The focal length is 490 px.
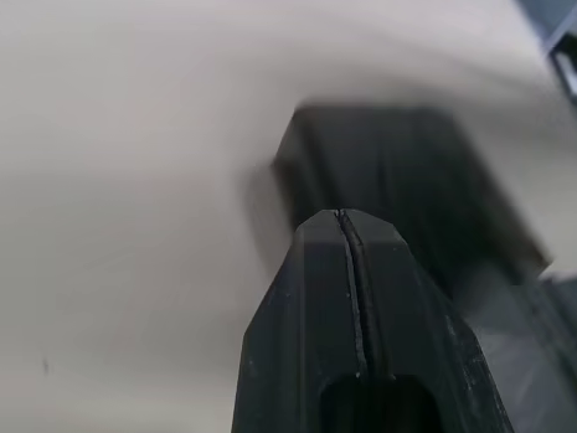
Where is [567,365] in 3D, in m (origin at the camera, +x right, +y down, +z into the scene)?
(0.078, 0.042, 0.138)

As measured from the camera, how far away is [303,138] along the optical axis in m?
0.17

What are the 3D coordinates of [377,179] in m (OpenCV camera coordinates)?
(0.029, -0.012, 0.162)

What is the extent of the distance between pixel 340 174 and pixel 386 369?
0.350ft

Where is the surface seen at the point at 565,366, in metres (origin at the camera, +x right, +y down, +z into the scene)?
(0.077, 0.042, 0.138)

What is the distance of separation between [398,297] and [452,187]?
112mm

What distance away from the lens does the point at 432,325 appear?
0.06 m

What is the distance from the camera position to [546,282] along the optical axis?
6.01 inches

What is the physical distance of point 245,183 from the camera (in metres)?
0.18

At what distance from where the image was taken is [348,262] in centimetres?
7.2

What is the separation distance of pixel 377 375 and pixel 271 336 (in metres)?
0.01

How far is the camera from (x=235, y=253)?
0.525 ft

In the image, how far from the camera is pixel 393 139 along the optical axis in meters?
0.17

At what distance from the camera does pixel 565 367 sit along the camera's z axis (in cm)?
13.8

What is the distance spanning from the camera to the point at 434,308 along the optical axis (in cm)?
6.6
